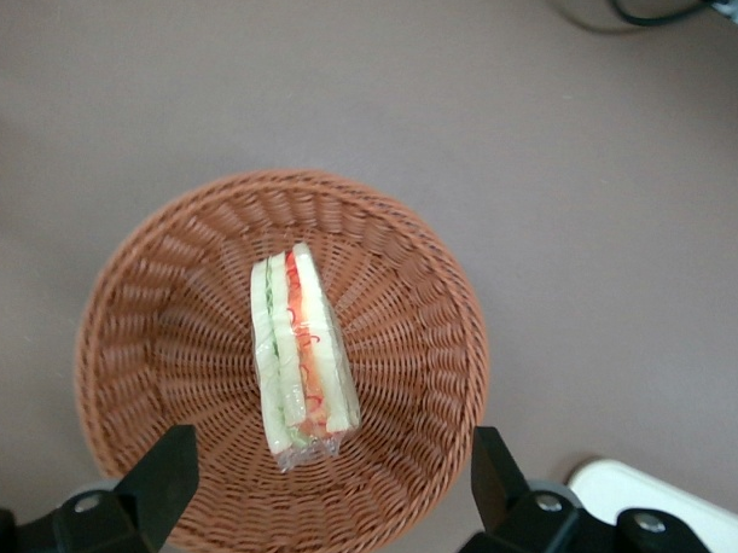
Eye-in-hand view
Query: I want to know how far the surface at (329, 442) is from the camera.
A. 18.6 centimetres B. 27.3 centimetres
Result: B. 27.3 centimetres
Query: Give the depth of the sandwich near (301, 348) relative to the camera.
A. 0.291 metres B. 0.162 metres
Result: A. 0.291 metres
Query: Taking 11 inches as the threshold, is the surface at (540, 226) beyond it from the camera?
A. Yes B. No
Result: A. Yes
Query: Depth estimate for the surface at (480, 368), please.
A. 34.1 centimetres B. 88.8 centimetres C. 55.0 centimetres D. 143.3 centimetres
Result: A. 34.1 centimetres
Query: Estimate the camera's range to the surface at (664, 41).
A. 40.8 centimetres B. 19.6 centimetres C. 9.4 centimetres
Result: A. 40.8 centimetres
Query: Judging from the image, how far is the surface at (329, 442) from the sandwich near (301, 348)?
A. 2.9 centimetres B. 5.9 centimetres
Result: B. 5.9 centimetres
